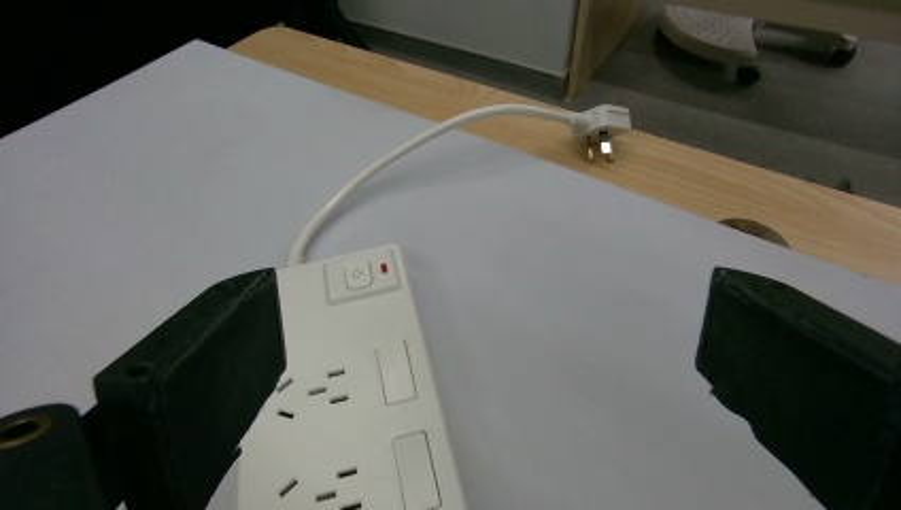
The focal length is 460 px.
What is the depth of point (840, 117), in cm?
132.2
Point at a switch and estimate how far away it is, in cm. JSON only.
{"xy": [411, 445], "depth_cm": 18.5}
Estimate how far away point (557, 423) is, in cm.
21.1
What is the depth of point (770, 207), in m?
0.318
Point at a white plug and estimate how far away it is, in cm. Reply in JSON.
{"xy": [604, 122], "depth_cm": 33.3}
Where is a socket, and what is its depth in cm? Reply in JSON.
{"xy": [345, 445], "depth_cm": 18.7}
